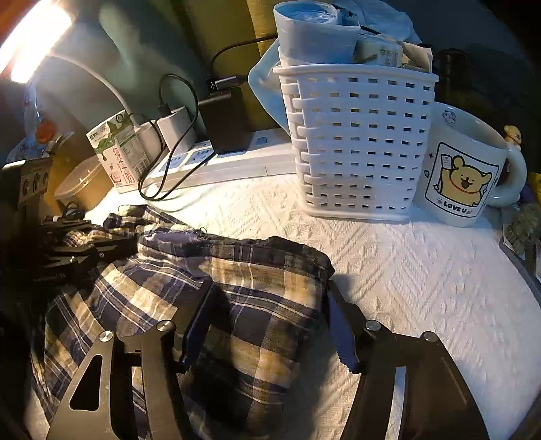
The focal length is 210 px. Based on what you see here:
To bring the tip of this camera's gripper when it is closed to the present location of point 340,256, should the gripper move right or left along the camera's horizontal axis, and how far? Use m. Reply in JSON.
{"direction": "right", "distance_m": 0.046}

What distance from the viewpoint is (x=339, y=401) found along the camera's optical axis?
74 millimetres

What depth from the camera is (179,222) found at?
17.3 cm

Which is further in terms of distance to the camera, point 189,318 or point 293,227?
point 293,227

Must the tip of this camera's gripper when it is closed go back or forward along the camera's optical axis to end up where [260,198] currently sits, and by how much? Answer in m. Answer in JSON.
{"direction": "forward", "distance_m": 0.057}

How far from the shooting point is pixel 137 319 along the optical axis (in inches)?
4.12

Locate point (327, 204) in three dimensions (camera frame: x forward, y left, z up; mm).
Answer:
(145, -42, 18)

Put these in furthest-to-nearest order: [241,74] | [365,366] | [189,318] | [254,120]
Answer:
1. [254,120]
2. [241,74]
3. [189,318]
4. [365,366]

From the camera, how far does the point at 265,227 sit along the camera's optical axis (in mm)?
162

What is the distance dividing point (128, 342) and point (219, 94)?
20.0cm

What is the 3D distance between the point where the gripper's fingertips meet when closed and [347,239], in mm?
62

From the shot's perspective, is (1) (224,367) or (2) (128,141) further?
(2) (128,141)

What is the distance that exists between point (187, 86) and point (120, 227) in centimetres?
16.2

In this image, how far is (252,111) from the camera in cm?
18.7

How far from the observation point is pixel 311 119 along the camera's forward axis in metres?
0.100

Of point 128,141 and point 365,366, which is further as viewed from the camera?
point 128,141

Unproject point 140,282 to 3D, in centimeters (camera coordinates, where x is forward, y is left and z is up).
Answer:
(12.3, 9.1, -3.8)

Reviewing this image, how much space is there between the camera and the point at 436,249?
0.374ft

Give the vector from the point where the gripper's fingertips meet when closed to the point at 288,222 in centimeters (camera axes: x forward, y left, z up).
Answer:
(3.2, -1.4, 4.2)

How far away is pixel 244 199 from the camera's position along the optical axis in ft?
0.621

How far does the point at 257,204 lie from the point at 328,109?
0.106 m

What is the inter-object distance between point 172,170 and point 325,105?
0.187 m

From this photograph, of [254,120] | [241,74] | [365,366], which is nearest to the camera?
[365,366]

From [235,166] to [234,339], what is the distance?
0.528 feet

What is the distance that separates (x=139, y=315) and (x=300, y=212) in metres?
0.142

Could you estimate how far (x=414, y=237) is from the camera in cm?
12.6

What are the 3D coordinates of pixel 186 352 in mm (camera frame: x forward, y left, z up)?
(64, 31, -46)
